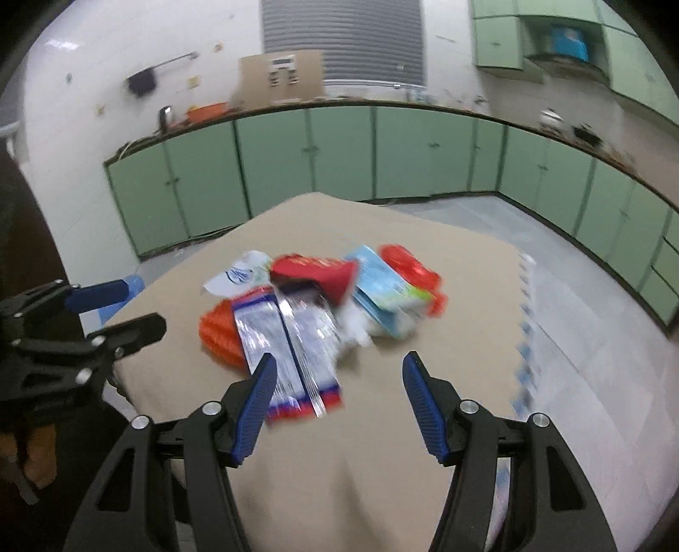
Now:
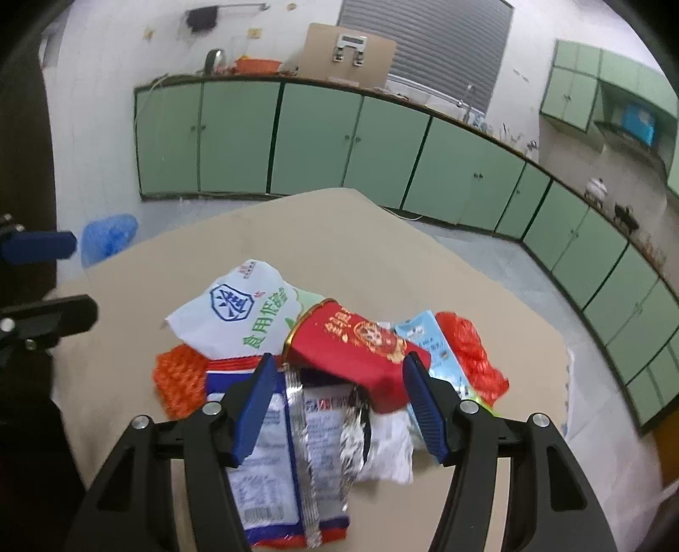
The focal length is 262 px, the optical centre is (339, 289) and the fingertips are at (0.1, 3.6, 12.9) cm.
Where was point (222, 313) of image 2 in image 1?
[235, 281]
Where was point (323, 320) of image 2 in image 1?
[290, 260]
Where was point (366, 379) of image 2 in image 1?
[321, 278]
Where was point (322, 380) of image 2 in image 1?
[296, 288]
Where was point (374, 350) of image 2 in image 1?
[325, 268]
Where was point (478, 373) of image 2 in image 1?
[415, 276]
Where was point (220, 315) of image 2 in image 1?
[234, 282]
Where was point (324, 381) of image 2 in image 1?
[297, 288]
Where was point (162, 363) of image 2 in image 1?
[204, 320]
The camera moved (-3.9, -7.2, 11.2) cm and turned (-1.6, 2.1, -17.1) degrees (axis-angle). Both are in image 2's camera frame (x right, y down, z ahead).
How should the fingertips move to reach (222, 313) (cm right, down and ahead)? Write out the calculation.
Match in image 1: (235, 281)
Lens distortion: too large to triangulate
Depth: about 16.4 cm
Right of the camera: about -7.9 cm
Down from the camera: about 1.6 cm
From the fingertips = (right, down, depth) - fingertips = (-7.9, 1.6, 16.4) - (0.1, 3.6, 12.9) = (-8.0, -2.0, 3.5) cm
Between the fingers? no
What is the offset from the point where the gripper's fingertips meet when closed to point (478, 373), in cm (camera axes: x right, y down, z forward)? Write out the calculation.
Match in image 1: (415, 276)
Lens distortion: too large to triangulate
Depth: about 18.4 cm
Right of the camera: about 11.4 cm
Down from the camera: about 6.9 cm
From the fingertips = (right, down, depth) - fingertips = (11.4, 6.9, 18.4) - (0.1, 3.6, 12.9) = (11.3, 3.3, 5.5) cm
Between the fingers? no
